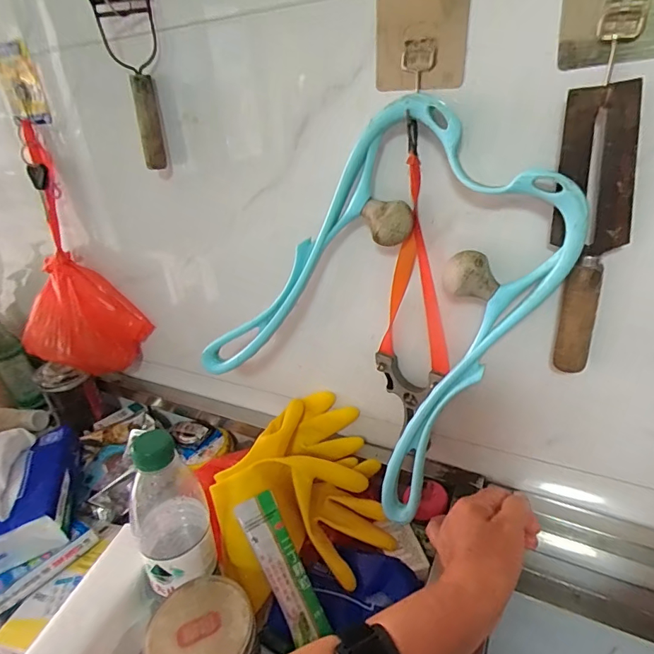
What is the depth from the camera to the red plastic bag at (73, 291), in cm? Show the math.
Edge pixels: (19, 122), (149, 337)
Physical size across the line of sight ≈ 32.6 cm
Apparent size = √((149 - 19)² + (337 - 122)²) = 251 px
Focal length ≈ 440 px
Depth = focal length × physical size / apparent size = 440 × 32.6 / 251 = 57.1 cm
